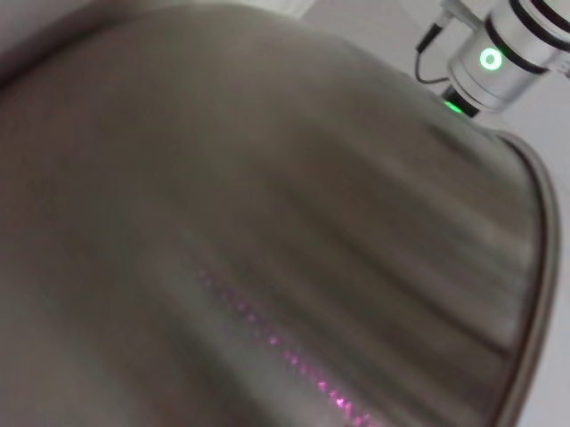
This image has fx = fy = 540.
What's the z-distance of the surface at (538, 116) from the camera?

About 555 mm.

